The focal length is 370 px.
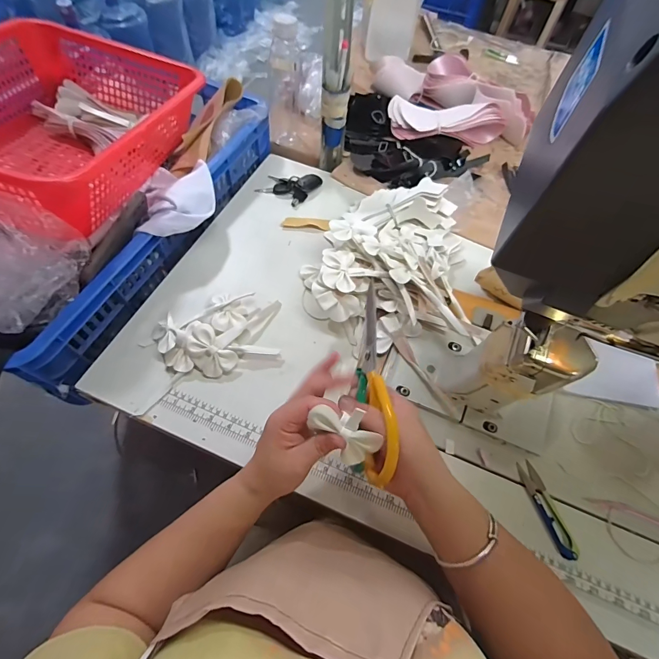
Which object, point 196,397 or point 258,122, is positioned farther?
point 258,122

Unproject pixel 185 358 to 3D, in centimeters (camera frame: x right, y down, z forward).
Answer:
(-18.5, 3.7, 47.6)

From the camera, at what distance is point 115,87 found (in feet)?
2.250

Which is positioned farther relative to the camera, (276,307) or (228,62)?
(228,62)

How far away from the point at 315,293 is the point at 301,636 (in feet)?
1.151

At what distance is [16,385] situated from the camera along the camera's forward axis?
1107mm

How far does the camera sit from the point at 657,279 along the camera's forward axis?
169mm

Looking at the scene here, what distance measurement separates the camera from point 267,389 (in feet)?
1.579

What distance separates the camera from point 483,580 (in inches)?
12.83

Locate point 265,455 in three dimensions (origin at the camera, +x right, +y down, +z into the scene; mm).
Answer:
(-60, 118, 347)

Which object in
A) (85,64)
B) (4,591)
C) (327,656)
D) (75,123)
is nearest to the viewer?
(327,656)

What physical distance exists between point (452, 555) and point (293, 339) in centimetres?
31.0

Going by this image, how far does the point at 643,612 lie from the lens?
15.00 inches

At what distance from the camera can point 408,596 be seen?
11.03 inches

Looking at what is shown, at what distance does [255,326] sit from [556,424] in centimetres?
41.0

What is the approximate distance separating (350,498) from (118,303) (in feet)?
1.368

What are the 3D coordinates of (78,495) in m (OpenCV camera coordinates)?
(-0.718, 0.475, 1.061)

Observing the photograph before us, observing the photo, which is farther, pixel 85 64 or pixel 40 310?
pixel 85 64

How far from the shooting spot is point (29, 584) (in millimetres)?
957

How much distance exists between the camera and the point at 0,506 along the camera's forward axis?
1.008 meters

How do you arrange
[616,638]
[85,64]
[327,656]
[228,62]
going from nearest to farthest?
[327,656] < [616,638] < [85,64] < [228,62]

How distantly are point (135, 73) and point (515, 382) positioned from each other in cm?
81.7

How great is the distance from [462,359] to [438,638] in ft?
1.001
